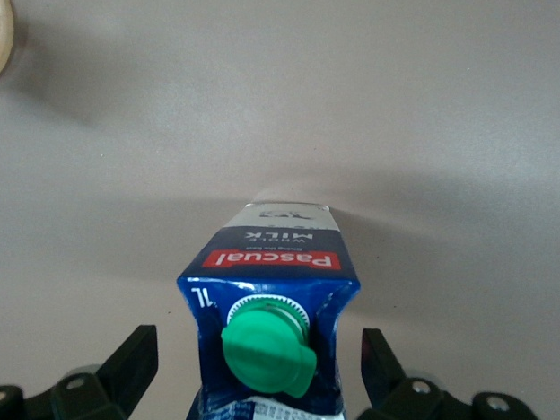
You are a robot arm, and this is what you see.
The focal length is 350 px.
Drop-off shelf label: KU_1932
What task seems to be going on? The gripper seems to be reaching for or about to grasp a carton.
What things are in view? In view are a milk carton with a green cap, two black gripper fingers, a plain greyish surface and part of a pale rounded object.
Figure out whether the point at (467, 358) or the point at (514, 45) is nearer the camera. the point at (514, 45)
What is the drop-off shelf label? The drop-off shelf label is KU_1932.
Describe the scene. A blue and white Pascual milk carton with a green cap sits between two black gripper fingers. The surface behind it is plain and greyish, with soft shadows. Part of a pale, rounded object shows at the upper left edge.
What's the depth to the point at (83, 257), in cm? 33.5 cm
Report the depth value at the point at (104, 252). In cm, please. 33.3 cm
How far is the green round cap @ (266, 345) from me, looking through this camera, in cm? 12.2 cm
